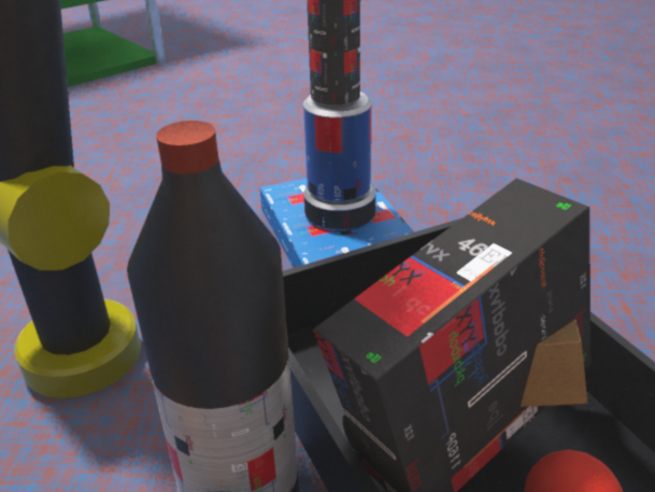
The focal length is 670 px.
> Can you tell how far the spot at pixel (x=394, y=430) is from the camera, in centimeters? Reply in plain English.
About 40.5 centimetres from the camera.
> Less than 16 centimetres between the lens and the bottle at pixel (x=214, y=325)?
No
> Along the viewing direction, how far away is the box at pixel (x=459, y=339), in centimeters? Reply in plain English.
It's roughly 41.0 centimetres from the lens.
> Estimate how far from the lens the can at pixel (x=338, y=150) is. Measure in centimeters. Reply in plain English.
Estimated at 71.6 centimetres.
